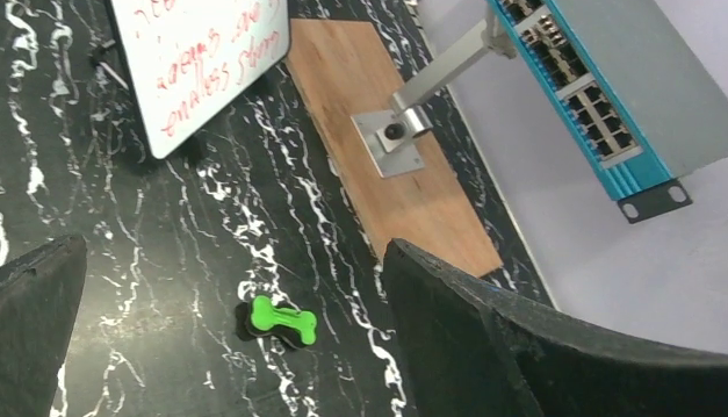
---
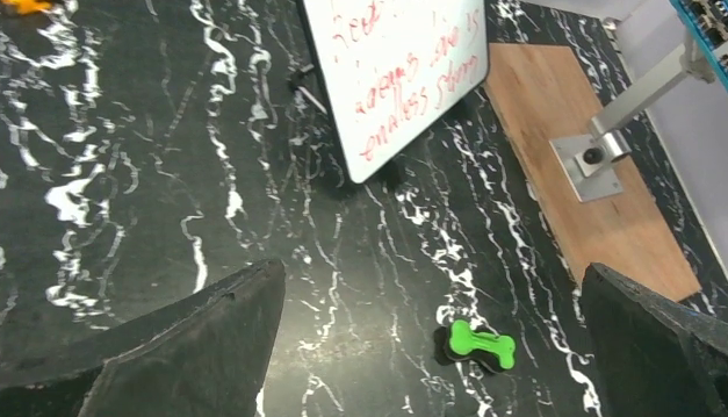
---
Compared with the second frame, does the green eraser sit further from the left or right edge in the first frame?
Right.
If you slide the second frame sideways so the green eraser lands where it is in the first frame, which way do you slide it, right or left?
Left.
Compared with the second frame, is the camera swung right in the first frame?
Yes.
